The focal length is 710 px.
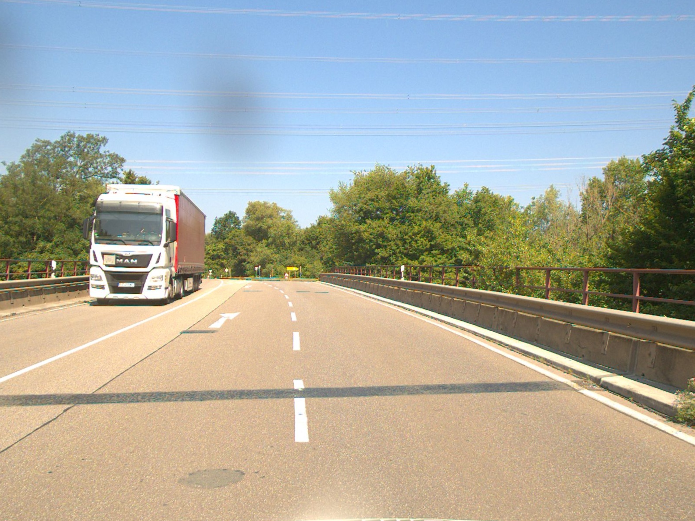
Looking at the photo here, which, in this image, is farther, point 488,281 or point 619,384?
point 488,281

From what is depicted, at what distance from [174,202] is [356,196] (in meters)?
39.7

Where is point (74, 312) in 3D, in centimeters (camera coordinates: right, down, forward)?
(-778, 141, 2041)

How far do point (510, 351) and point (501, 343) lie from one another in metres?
1.05

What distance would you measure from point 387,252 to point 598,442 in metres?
55.0

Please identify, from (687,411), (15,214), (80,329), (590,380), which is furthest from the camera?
(15,214)

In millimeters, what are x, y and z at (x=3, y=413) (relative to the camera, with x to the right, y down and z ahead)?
(-3420, 1455, 7128)

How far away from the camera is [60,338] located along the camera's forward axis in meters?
13.4

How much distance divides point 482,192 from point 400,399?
6230 cm

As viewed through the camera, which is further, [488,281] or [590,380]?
[488,281]

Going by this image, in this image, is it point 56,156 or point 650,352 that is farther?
point 56,156

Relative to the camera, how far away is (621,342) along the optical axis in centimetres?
937

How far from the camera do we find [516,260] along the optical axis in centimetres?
1709

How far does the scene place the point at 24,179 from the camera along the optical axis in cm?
6732

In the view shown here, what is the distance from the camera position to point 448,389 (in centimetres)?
838

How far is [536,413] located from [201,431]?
10.7 feet

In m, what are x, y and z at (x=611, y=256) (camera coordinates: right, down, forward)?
(6.19, -0.09, 16.49)

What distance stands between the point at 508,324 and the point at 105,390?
8381 mm

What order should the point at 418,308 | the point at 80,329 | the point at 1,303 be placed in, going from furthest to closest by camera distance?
the point at 418,308 → the point at 1,303 → the point at 80,329

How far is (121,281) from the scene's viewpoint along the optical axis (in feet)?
78.4

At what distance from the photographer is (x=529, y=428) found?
6584 millimetres

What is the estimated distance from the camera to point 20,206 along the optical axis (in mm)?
56857

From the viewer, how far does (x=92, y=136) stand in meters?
60.2
